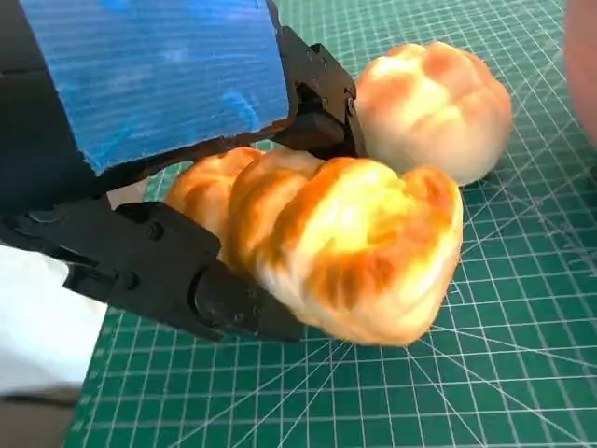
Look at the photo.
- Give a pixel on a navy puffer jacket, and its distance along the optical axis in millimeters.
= not in this picture
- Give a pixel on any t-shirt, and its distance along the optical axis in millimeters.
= not in this picture
